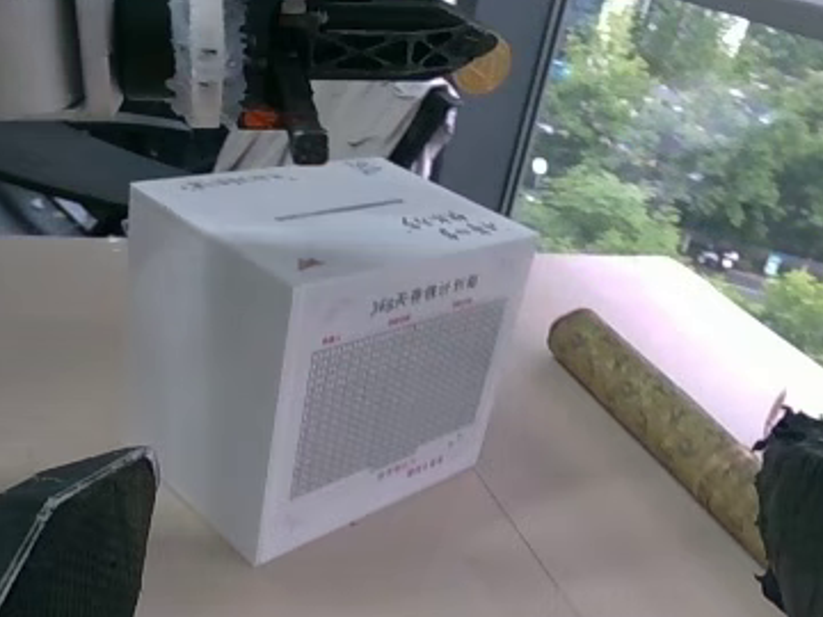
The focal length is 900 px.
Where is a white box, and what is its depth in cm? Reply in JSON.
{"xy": [328, 346], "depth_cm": 38.0}
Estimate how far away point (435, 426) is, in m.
0.464
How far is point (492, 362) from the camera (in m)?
0.479
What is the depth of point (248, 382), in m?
0.382
